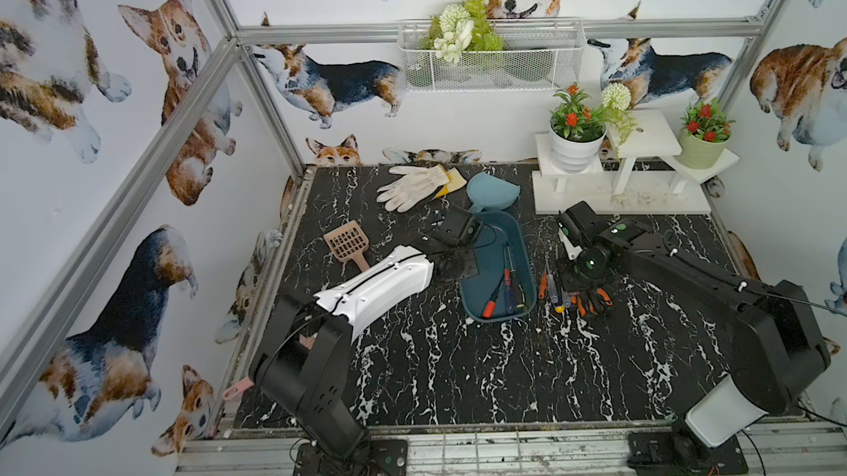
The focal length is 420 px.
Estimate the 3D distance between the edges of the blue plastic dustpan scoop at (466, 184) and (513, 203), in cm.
14.5
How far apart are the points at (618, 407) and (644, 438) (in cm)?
6.5
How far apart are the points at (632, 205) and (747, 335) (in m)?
0.69
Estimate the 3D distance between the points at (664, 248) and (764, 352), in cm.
17.7
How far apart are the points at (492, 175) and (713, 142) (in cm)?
56.9
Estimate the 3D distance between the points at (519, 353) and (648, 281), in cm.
39.2
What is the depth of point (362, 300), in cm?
51.0
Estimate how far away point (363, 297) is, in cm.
51.4
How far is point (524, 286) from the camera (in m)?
0.95
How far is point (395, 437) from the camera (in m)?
0.79
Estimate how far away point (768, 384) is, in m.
0.46
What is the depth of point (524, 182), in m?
1.20
